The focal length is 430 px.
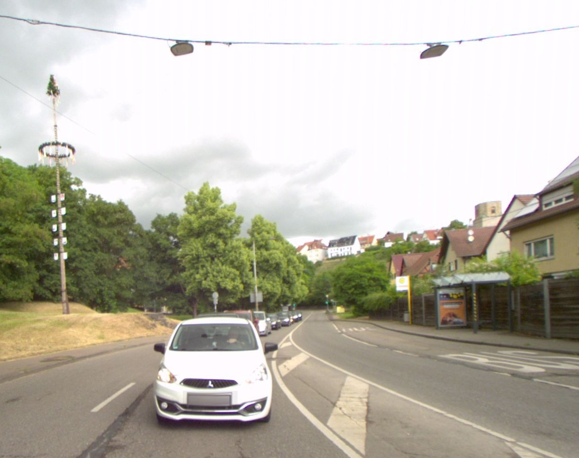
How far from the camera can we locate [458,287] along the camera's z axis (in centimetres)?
2432

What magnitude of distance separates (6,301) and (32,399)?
38288mm

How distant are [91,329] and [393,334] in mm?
16962

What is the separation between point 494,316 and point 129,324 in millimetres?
20023

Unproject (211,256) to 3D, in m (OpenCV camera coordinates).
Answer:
(-8.45, 2.62, 45.66)

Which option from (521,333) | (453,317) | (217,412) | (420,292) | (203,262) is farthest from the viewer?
(203,262)

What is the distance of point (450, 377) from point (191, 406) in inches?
300

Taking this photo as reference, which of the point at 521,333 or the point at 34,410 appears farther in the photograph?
the point at 521,333

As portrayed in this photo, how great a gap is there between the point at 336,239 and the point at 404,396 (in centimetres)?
3223

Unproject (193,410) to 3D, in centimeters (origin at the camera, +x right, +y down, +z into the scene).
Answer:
(-116, 219, 494)

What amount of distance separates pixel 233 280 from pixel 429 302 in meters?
20.0

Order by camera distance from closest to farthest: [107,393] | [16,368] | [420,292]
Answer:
[107,393] → [16,368] → [420,292]

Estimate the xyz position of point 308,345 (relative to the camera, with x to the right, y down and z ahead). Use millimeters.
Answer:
(775, 5139, 19518)

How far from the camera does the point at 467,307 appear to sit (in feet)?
84.3

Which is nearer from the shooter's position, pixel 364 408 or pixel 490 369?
pixel 364 408

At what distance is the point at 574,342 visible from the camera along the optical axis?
16298 millimetres

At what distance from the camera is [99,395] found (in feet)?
26.0

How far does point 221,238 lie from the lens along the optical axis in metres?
45.9

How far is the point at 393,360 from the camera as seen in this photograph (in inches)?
552

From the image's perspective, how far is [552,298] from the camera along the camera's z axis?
17403 mm

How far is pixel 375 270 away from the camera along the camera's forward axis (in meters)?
52.4

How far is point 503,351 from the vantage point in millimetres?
15417
